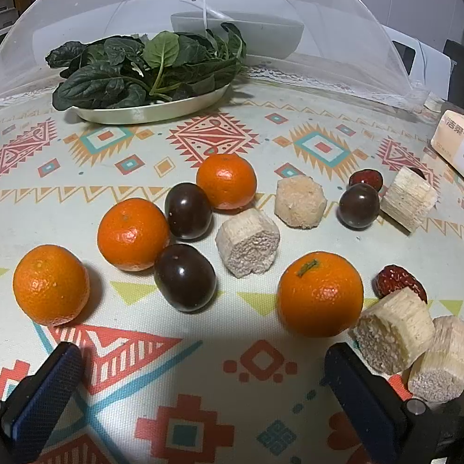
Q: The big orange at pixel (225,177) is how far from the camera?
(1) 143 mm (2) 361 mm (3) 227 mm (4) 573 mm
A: (1)
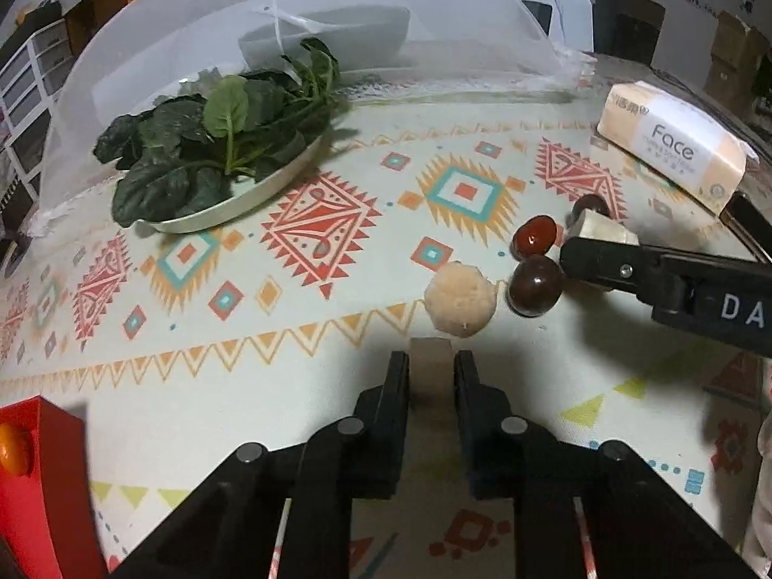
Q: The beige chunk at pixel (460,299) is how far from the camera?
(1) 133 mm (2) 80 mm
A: (1)
